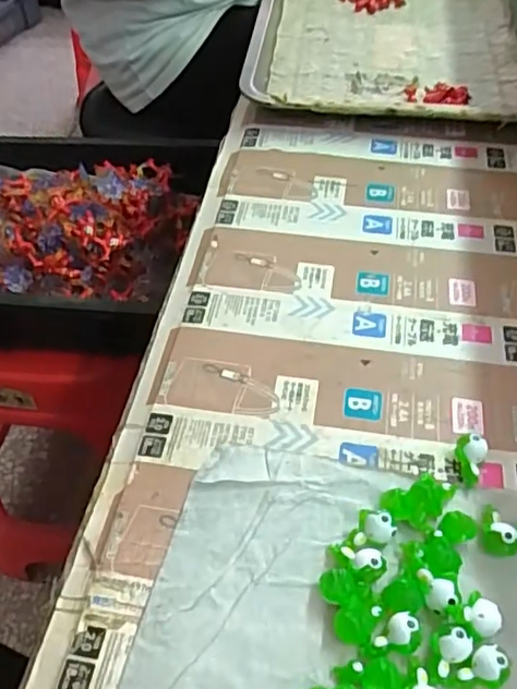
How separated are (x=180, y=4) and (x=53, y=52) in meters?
1.852

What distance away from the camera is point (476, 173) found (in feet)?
1.610

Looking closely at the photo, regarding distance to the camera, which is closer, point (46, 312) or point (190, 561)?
point (190, 561)

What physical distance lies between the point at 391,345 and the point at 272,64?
0.325 metres

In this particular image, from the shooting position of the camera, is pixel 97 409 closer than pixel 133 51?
Yes

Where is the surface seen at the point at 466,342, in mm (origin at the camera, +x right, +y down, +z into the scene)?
(121, -1, 378)

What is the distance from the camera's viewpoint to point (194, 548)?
29.3cm

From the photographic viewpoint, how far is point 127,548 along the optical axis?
293 mm

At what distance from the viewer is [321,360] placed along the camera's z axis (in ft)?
1.216

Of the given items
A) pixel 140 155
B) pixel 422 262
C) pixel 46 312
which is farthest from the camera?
pixel 140 155

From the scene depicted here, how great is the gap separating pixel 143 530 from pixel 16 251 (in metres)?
0.551

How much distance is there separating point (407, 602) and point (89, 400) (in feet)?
1.750

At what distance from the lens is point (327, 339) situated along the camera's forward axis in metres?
0.381

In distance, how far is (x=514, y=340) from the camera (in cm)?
38.0

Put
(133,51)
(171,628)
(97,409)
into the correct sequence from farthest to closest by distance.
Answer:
(133,51), (97,409), (171,628)

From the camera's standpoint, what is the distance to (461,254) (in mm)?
428

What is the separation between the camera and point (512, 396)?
1.153 feet

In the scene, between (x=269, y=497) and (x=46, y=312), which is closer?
(x=269, y=497)

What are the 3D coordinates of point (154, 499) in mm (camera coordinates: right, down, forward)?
(-51, 77, 312)

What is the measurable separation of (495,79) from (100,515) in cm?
51.0

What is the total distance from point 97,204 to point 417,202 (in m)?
0.426

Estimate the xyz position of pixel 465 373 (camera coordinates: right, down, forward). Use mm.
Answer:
(116, 17, 364)

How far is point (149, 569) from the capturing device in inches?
11.30
